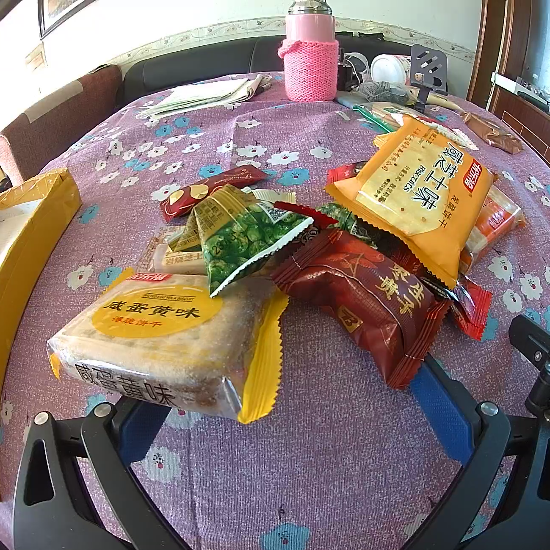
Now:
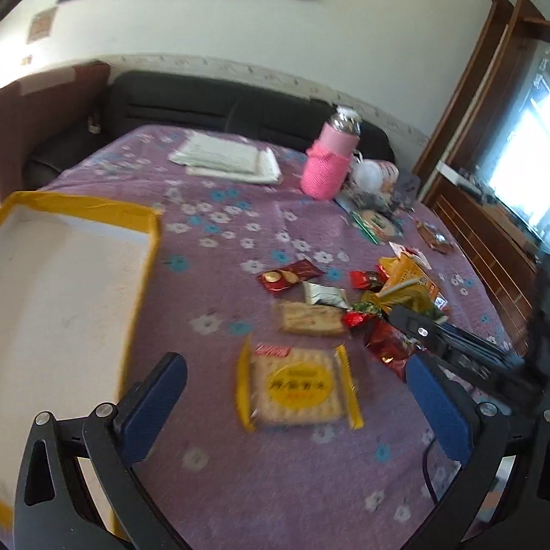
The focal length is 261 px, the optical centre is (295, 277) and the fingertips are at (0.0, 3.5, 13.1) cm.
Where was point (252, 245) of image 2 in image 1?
[178, 168]
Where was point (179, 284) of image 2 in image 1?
[78, 236]
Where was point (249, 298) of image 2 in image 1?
[139, 233]
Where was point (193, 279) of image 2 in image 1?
[93, 227]
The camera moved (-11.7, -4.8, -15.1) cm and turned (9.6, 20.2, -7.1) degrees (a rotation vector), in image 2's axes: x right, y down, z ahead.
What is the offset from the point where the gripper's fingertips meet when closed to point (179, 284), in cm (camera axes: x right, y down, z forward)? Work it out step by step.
Same point in image 1: (78, 236)
Lens distortion: too large to triangulate
Depth by eye ≈ 25.3 cm
Right of the camera ≈ -12.1 cm
Down from the camera ≈ 0.7 cm
Offset = (right, down, depth) - fingertips = (-12.1, 0.7, 25.3) - (0.0, 3.5, 13.1) = (-12.1, -2.8, 12.2) cm
Between the fingers? no
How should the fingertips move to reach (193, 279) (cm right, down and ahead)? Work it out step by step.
Same point in image 1: (93, 227)
Lens distortion: too large to triangulate
Depth by eye ≈ 26.4 cm
Right of the camera ≈ -11.0 cm
Down from the camera ≈ 0.2 cm
Offset = (right, down, depth) - fingertips = (-11.0, 0.2, 26.4) - (0.0, 3.5, 13.1) = (-11.0, -3.3, 13.3) cm
Between the fingers? no
